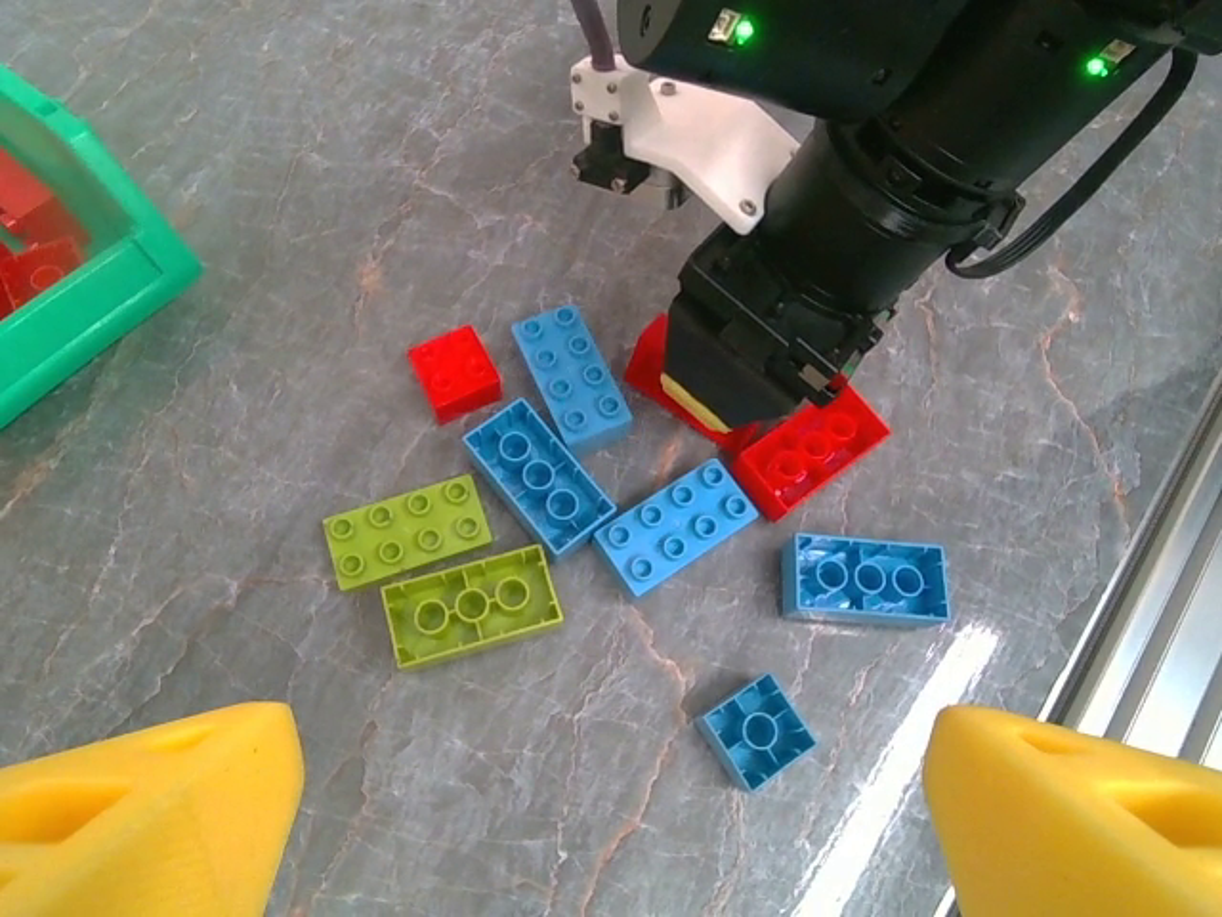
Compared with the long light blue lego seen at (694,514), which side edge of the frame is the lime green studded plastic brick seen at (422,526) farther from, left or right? right
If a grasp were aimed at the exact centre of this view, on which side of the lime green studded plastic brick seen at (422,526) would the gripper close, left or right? right
